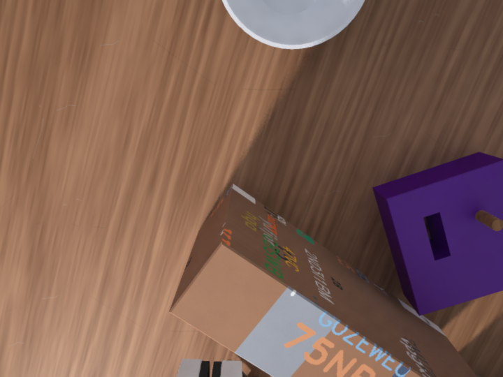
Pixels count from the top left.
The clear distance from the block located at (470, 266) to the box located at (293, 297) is 0.2 inches.
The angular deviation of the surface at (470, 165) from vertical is 0°.
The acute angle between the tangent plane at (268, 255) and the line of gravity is 0°.
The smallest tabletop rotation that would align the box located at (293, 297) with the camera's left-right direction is 36°.
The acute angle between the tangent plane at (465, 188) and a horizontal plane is 0°.
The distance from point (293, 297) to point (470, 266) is 5.7 inches.
